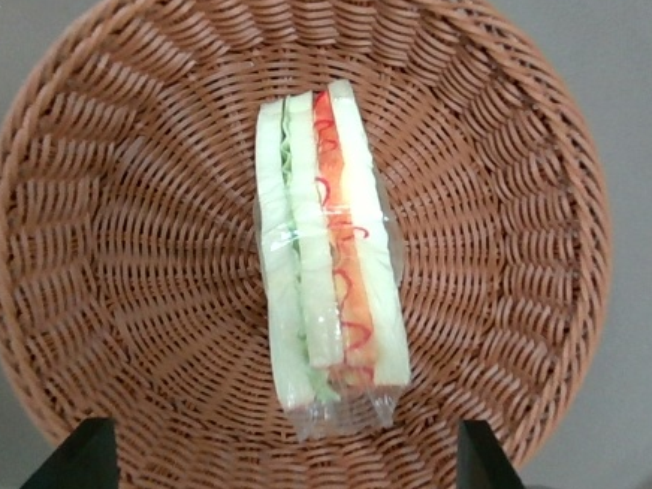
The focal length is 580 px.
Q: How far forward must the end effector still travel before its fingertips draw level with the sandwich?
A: The sandwich is 63 mm ahead.
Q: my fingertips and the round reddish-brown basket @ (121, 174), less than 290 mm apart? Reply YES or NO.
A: YES
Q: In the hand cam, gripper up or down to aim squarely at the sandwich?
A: In the picture, up.
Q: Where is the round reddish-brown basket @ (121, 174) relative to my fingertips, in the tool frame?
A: Move 98 mm to the left, 64 mm up and 152 mm forward.
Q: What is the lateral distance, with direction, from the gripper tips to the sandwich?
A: Maybe 10 mm to the right.
